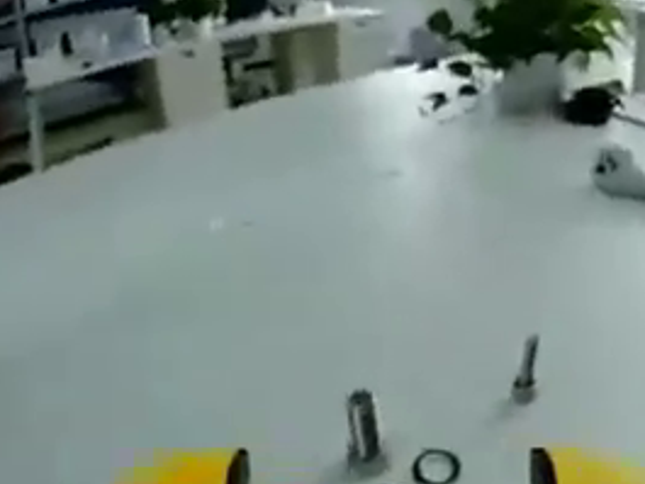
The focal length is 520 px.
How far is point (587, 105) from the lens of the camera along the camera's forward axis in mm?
909

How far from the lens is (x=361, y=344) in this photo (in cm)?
45.8

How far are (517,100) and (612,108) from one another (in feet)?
0.70

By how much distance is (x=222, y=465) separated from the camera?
3.95 inches

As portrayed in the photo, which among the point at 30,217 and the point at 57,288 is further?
the point at 30,217

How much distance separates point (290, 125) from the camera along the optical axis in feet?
3.47

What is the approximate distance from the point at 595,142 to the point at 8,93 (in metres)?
5.00

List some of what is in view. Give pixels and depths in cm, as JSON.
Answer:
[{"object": "thinner bolt", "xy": [526, 366], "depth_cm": 35.5}, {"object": "white table", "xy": [203, 263], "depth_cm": 61.3}, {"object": "thick threaded stud", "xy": [361, 426], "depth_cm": 32.1}]

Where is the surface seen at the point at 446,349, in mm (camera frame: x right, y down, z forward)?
(108, 95, 438)

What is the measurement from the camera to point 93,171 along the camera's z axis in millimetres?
970

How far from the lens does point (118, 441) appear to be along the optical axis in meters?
0.38

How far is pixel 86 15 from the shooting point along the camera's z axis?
4378 millimetres

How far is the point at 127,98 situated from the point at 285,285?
4.83 m

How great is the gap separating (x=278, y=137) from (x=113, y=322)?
1.852 feet

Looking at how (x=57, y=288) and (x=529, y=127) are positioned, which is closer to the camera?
(x=57, y=288)

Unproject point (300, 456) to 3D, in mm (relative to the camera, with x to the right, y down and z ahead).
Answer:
(-19, 159, 360)

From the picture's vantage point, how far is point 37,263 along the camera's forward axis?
0.66m

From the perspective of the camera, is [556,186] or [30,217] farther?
[30,217]
